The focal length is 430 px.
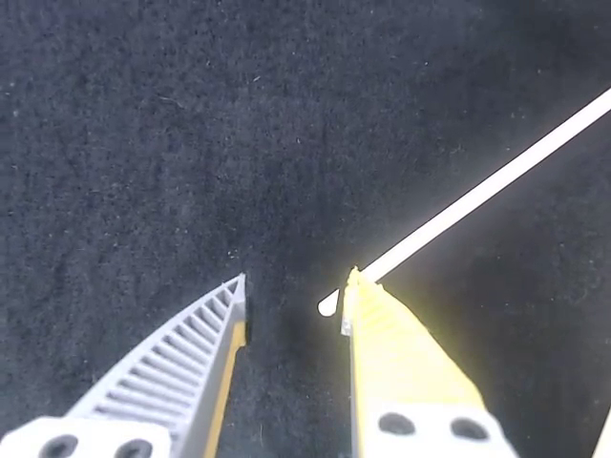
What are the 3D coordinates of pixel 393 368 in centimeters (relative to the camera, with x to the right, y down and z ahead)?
(2.1, 3.0, 9.1)

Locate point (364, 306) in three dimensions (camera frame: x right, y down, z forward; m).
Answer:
(0.018, 0.022, 0.114)

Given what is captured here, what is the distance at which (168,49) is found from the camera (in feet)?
0.50

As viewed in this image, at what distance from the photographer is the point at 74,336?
0.14 meters

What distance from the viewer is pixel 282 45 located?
153mm

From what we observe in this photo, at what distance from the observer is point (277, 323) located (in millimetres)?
148

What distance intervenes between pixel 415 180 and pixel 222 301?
7.9 cm

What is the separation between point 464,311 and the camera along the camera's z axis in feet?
0.49

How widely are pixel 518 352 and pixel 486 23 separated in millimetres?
116

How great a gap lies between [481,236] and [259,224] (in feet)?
0.25

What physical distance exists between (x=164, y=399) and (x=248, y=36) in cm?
12.2

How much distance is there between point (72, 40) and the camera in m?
0.15

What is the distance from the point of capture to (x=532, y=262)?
15.1 centimetres

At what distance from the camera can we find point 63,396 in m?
0.14

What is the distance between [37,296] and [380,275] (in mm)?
115

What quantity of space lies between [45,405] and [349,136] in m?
0.14

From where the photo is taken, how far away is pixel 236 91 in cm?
15.1

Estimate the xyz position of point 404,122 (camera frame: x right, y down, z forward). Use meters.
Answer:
(0.038, -0.035, 0.153)
